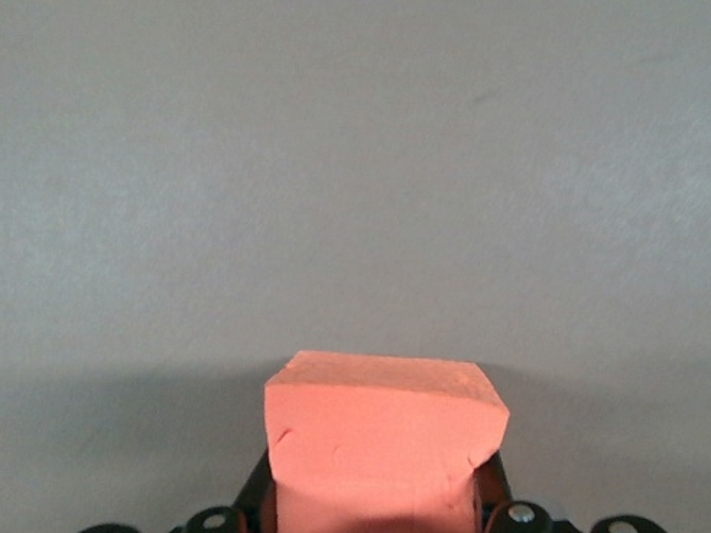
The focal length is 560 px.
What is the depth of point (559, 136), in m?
0.211
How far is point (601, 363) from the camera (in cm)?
20.6
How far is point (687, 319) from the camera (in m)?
0.205
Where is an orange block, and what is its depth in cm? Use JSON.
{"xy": [379, 439], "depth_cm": 12.9}
